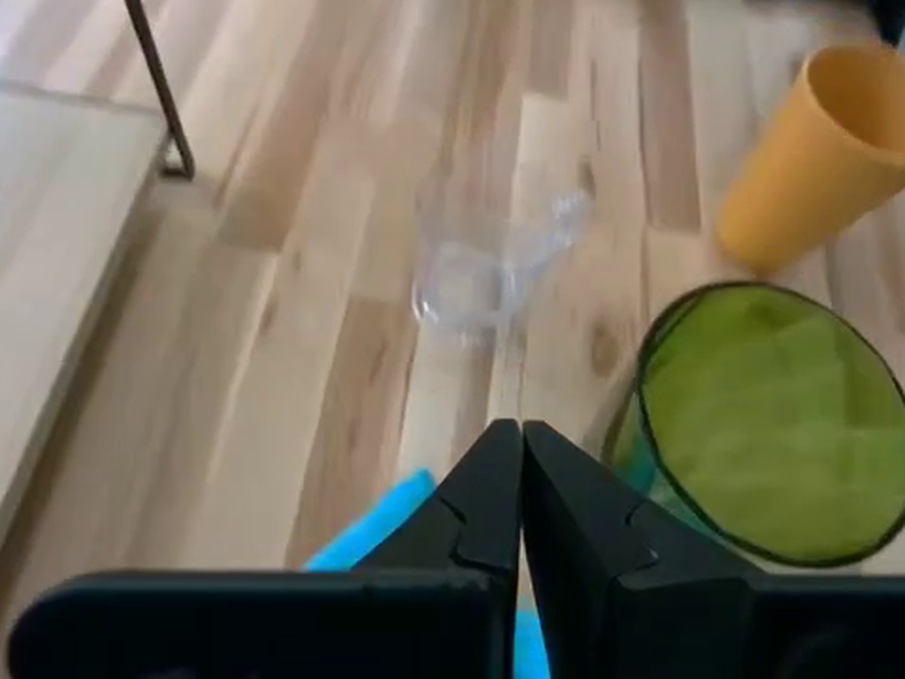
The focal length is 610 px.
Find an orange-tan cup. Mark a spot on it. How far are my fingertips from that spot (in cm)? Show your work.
Where the fingertips would meet: pixel (530, 451), depth: about 11.0 cm
Orange-tan cup: pixel (853, 161), depth: about 30.7 cm
Ahead = object depth - fingertip depth = 30.7 - 11.0 = 19.7 cm
Right of the fingertips: about 18.3 cm
Down from the fingertips: about -11.2 cm
Straight-line distance = sqrt(ahead^2 + right^2 + down^2) = sqrt(19.7^2 + 18.3^2 + (-11.2)^2) = 29.1 cm
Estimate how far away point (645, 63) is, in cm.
49.8
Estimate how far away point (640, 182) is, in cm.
43.9
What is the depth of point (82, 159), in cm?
32.0
